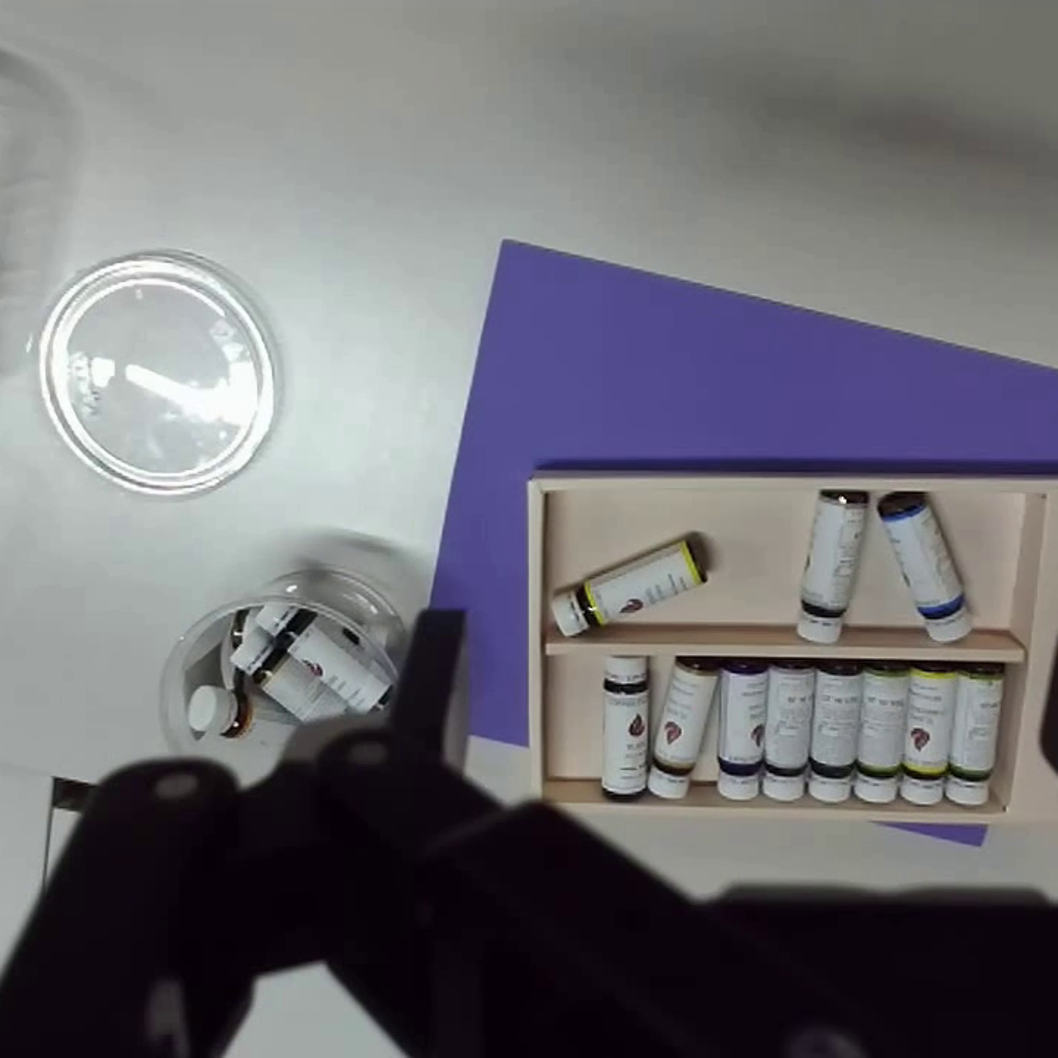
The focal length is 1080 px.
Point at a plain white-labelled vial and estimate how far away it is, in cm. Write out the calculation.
Location: (695, 670)
Edge pixels: (662, 797), (698, 659)
Size in pixels = √((698 − 662)² + (797 − 659)²) = 143 px
Physical size ≈ 7.8 cm
Depth = focal length × physical size ÷ size in pixels = 1080 × 7.8 ÷ 143 = 58.9 cm
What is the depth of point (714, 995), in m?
0.073
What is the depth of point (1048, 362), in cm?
53.2
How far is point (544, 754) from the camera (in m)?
0.577
